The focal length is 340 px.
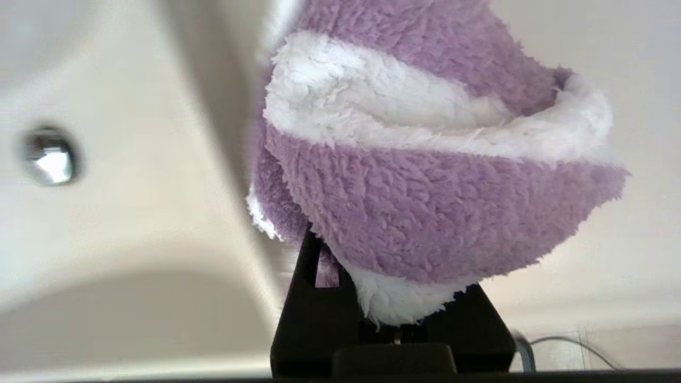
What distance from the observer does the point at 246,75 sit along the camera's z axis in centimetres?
24.9

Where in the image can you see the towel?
[426, 202]
